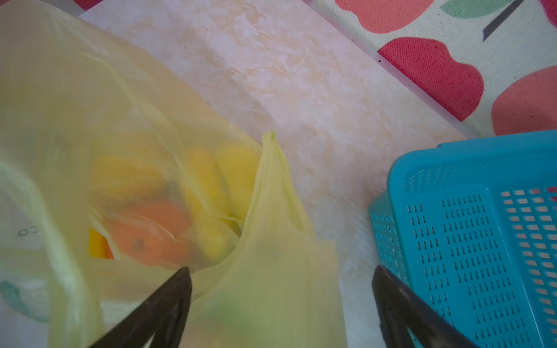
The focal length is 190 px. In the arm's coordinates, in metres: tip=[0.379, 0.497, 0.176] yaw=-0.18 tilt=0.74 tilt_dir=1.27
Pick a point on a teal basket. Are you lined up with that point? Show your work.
Teal basket: at (463, 214)
Spot straight below the gripper: (265, 244)
Gap right in the picture: about 0.283 m
Gap up in the picture: about 0.033 m
Picture right, in the arm's axes = (cos(yaw), sin(yaw)) = (cos(-0.18), sin(-0.18)) = (0.984, -0.179)
Picture up, in the arm's axes = (-sin(yaw), cos(yaw)) = (0.179, 0.984)
Move = gap right * picture right + gap up * picture up = 0.283 * (0.984, -0.179) + 0.033 * (0.179, 0.984) = (0.284, -0.018) m
New position = tip + move = (0.379, 0.497) + (0.284, -0.018) = (0.663, 0.479) m
Distance to move = sqrt(0.284^2 + (-0.018)^2) = 0.285 m
Lined up (within 0.02 m)? 0.285 >= 0.02, so no
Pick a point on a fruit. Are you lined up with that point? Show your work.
Fruit: at (449, 80)
Spot straight below the gripper: (265, 244)
Gap right in the picture: about 0.291 m
Gap up in the picture: about 0.230 m
Picture right, in the arm's axes = (cos(yaw), sin(yaw)) = (cos(-0.18), sin(-0.18)) = (0.984, -0.179)
Picture up, in the arm's axes = (-sin(yaw), cos(yaw)) = (0.179, 0.984)
Move = gap right * picture right + gap up * picture up = 0.291 * (0.984, -0.179) + 0.230 * (0.179, 0.984) = (0.328, 0.174) m
New position = tip + move = (0.379, 0.497) + (0.328, 0.174) = (0.707, 0.671) m
Distance to move = sqrt(0.328^2 + 0.174^2) = 0.371 m
Lined up (within 0.02 m)? 0.371 >= 0.02, so no
